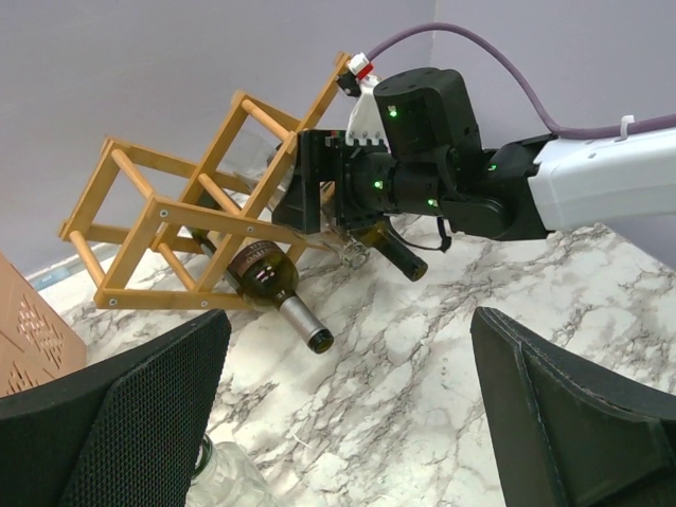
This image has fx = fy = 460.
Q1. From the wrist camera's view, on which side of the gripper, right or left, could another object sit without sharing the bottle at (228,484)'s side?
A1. Right.

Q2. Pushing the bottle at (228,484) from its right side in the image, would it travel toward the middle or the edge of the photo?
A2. The edge.

